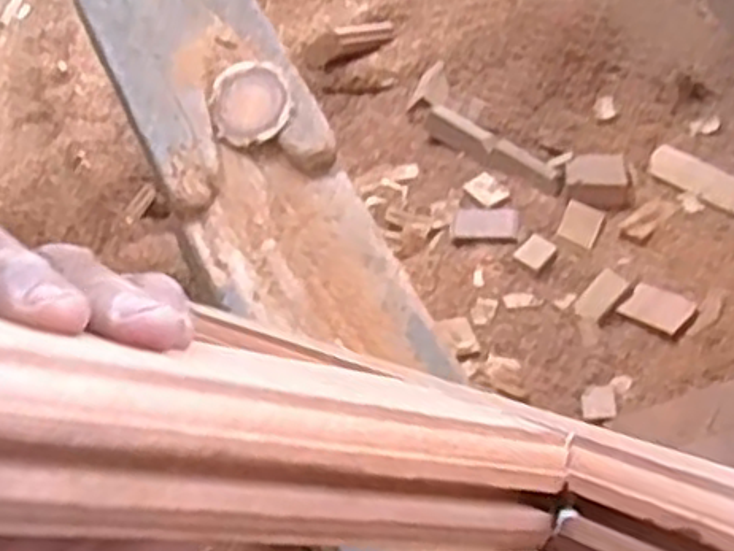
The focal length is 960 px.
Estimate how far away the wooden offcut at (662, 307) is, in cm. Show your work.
Edge pixels: (628, 295), (691, 323)
Real span ≈ 7.8 cm
Span in the image = √((691 - 628)² + (323 - 295)²) = 69 px
Depth = focal length × real span / span in the image = 960 × 7.8 / 69 = 108.5 cm
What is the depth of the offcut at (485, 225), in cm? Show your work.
Edge pixels: (450, 226), (520, 226)
Real span ≈ 8.7 cm
Span in the image = 520 - 450 = 70 px
Depth = focal length × real span / span in the image = 960 × 8.7 / 70 = 119.3 cm
